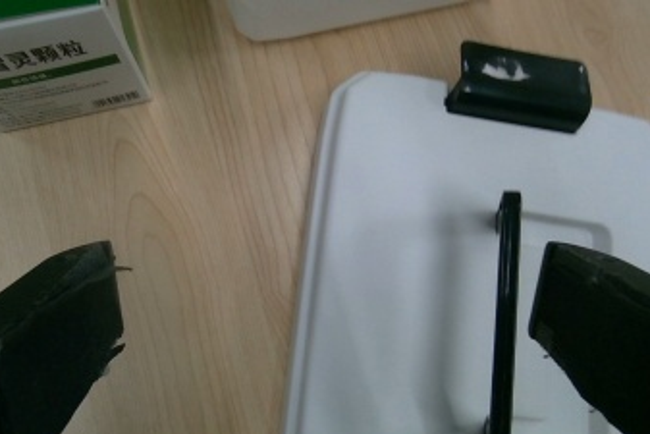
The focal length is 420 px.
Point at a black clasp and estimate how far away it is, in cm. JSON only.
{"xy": [521, 87], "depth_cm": 19.8}
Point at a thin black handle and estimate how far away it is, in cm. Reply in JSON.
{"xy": [506, 319], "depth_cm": 15.3}
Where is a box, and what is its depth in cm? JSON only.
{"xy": [18, 58], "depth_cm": 15.7}
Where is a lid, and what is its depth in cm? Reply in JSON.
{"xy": [404, 290], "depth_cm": 18.9}
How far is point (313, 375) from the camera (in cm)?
17.9
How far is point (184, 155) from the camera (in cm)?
21.6
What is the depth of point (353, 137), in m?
0.20
